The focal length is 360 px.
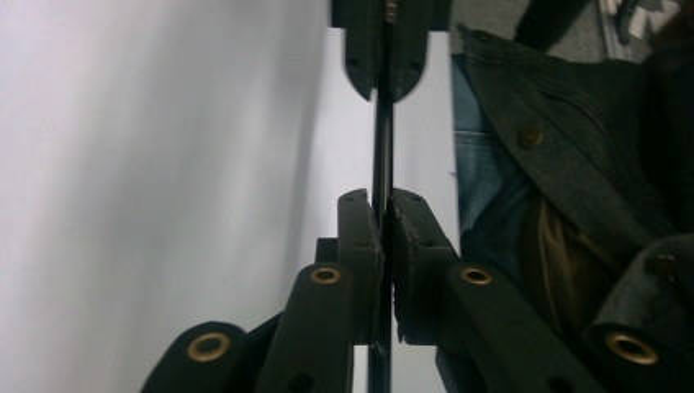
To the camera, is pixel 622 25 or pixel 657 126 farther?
pixel 622 25

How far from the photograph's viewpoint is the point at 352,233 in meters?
0.084

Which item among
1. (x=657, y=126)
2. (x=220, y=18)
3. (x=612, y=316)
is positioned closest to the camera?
(x=220, y=18)

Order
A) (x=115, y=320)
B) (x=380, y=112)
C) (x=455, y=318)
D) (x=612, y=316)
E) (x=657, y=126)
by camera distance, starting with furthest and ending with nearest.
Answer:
(x=657, y=126) → (x=612, y=316) → (x=115, y=320) → (x=380, y=112) → (x=455, y=318)

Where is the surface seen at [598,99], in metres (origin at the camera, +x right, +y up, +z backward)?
(0.192, 0.073, -0.267)

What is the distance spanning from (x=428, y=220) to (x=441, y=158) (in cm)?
9.7

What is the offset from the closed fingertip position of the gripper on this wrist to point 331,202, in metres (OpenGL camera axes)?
(-0.017, 0.004, -0.050)

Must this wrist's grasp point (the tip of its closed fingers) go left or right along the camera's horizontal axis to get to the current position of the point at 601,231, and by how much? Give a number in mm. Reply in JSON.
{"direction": "right", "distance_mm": 155}

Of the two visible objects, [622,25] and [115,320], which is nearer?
[115,320]

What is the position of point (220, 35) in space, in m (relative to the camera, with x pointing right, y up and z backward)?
(-0.062, 0.080, -0.176)

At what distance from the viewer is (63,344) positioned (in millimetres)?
133

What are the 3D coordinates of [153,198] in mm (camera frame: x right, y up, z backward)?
(-82, -1, -151)

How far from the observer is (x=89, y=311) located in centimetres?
13.7

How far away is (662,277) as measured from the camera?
0.205 metres

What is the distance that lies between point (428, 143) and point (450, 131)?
0.014 meters

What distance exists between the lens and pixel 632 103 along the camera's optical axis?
0.257 meters

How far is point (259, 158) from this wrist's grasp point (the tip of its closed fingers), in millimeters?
75

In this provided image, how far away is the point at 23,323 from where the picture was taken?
13.3 cm

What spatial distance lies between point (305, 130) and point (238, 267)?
0.229ft

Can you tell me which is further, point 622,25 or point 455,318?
point 622,25

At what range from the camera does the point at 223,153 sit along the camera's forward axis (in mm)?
161

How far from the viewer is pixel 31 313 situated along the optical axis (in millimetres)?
134

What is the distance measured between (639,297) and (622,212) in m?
0.052

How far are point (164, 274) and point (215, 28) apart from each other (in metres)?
0.120

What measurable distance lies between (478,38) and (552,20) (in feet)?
0.385

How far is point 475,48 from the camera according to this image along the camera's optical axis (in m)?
0.306

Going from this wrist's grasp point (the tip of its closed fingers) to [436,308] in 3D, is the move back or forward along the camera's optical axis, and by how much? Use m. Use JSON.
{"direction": "back", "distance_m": 0.036}
